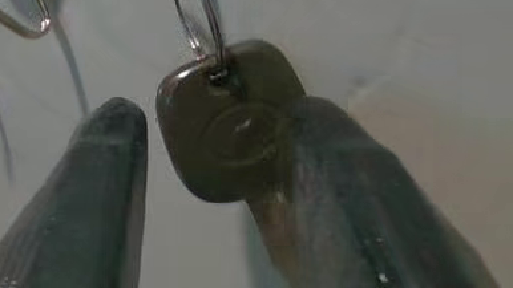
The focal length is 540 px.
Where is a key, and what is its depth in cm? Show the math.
Position in the image: (218, 122)
Endpoints: (210, 57), (264, 190)
Apparent size = sqrt((264 - 210)**2 + (190 - 57)**2) = 144 px
True size ~ 3.2 cm
Depth = focal length * true size / apparent size = 540 * 3.2 / 144 = 12.0 cm
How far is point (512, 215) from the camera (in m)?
0.098
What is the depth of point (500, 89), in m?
0.092
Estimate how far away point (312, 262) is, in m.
0.082
